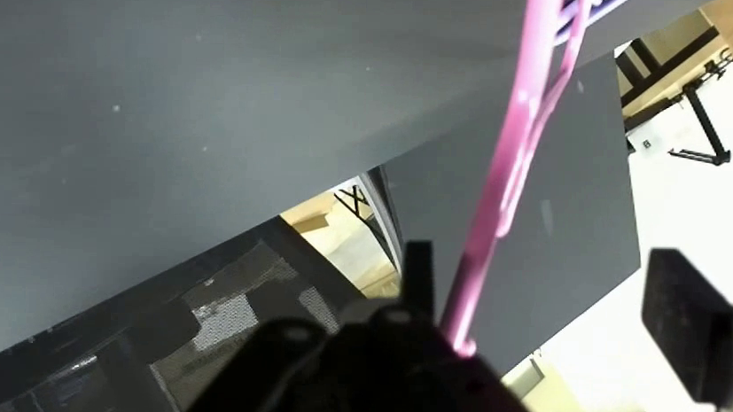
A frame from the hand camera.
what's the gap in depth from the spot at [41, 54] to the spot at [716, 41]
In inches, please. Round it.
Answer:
Approximately 53 in.
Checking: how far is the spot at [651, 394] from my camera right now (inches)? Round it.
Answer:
It's roughly 94 in from the lens.
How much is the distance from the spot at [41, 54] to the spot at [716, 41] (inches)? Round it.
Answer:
Straight line: 66 in.
